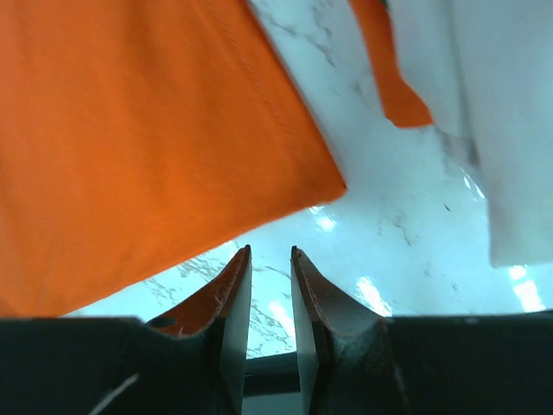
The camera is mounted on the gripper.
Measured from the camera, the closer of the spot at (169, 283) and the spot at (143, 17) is the spot at (143, 17).
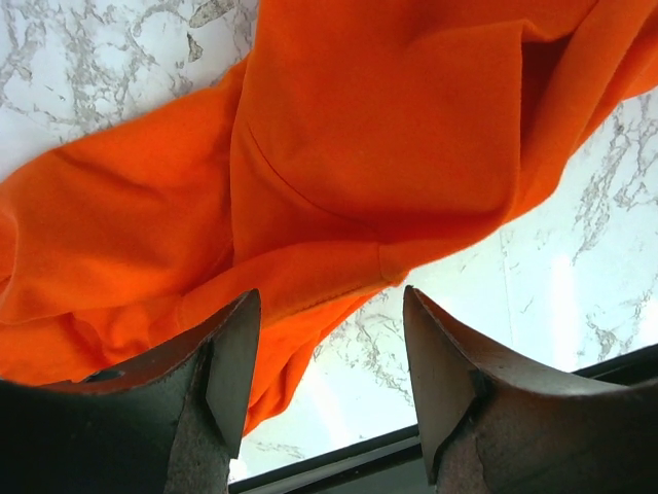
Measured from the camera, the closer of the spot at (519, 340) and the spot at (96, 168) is the spot at (96, 168).
